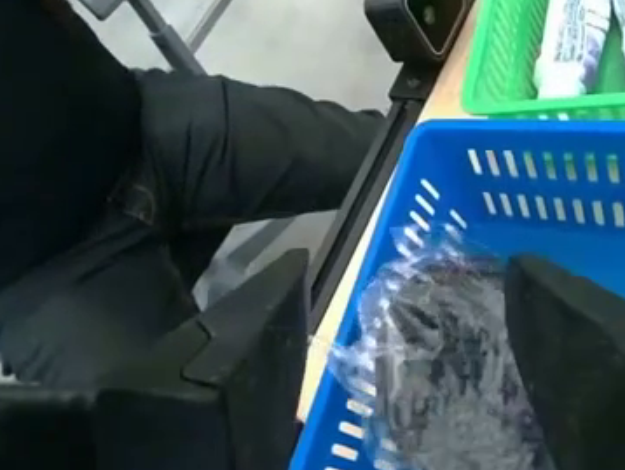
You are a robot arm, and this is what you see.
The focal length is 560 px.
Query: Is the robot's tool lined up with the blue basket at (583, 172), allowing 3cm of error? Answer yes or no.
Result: no
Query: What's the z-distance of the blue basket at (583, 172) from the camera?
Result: 19.3cm
